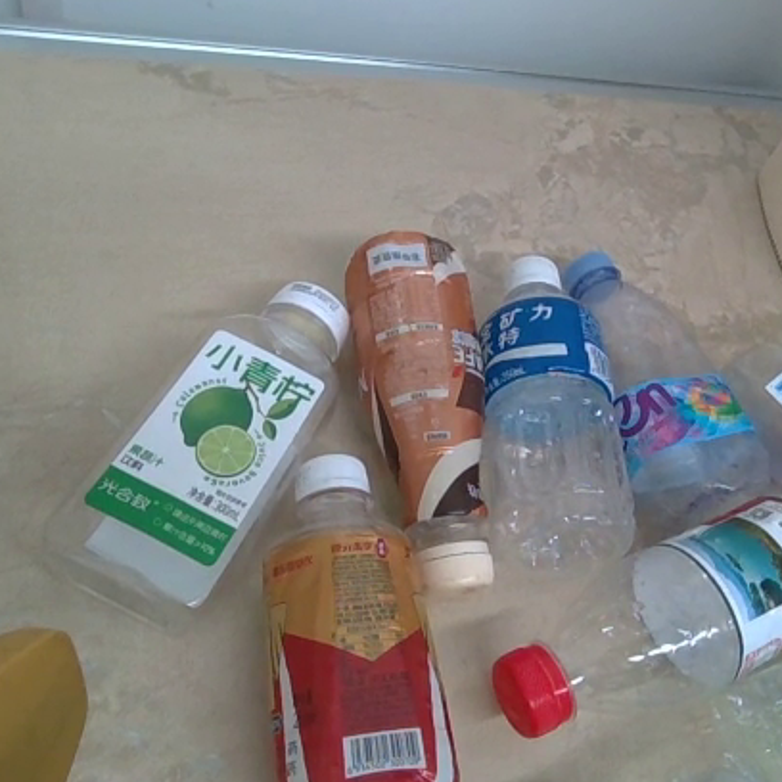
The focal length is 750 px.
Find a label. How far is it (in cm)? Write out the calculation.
Location: (184, 482)
Endpoints: (151, 410), (272, 484)
Size in the image = √((272 − 151)² + (484 − 410)²) = 142 px
True size ≈ 5.5 cm
Depth = focal length × true size / size in the image = 750 × 5.5 / 142 = 29.0 cm
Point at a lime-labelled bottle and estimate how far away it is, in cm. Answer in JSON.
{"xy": [156, 524], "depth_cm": 26.3}
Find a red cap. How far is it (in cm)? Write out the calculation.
Location: (535, 692)
Endpoints: (501, 704), (564, 676)
Size in the image = √((564 − 501)² + (704 − 676)²) = 69 px
True size ≈ 2.7 cm
Depth = focal length × true size / size in the image = 750 × 2.7 / 69 = 29.3 cm
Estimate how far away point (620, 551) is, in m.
0.316
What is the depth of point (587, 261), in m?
0.434
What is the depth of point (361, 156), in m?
0.473
